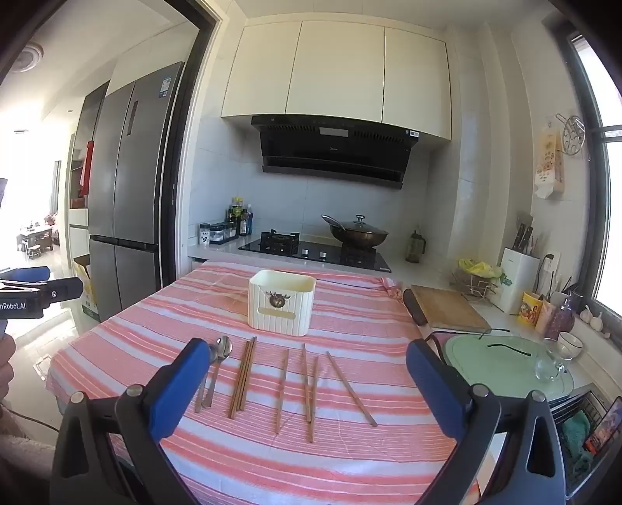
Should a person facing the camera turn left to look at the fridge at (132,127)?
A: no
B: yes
A
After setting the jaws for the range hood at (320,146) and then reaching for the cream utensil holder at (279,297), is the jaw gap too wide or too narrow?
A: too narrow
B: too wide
B
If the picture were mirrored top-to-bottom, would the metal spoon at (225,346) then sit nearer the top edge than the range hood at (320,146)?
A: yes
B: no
A
